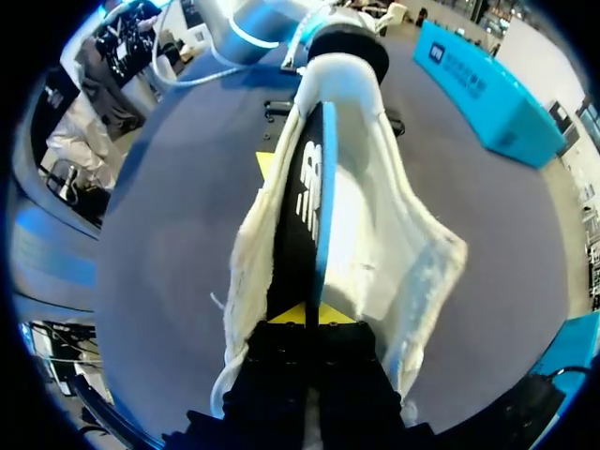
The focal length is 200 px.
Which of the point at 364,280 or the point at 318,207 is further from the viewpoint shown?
the point at 364,280

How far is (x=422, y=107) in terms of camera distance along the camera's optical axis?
0.245 m

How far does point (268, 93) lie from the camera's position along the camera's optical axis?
246mm

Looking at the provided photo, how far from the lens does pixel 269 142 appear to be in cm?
14.3

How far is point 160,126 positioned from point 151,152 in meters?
0.069

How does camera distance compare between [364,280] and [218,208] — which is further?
[218,208]

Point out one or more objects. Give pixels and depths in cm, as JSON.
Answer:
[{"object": "black insole", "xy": [305, 215], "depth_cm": 10.0}]

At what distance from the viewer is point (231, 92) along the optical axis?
254 millimetres

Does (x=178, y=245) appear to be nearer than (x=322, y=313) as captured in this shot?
No

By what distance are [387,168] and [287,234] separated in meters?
0.069

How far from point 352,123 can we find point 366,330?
0.123m

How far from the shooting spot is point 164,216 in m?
0.179

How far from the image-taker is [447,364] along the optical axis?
0.129 meters

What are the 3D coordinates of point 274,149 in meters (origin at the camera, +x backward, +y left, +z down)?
(-0.140, 0.030, -0.062)

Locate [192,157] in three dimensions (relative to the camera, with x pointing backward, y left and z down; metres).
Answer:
(-0.205, 0.154, -0.094)

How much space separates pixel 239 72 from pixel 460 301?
20.03 inches

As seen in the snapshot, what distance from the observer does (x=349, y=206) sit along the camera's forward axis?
16.3 cm

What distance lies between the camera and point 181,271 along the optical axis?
0.523 ft
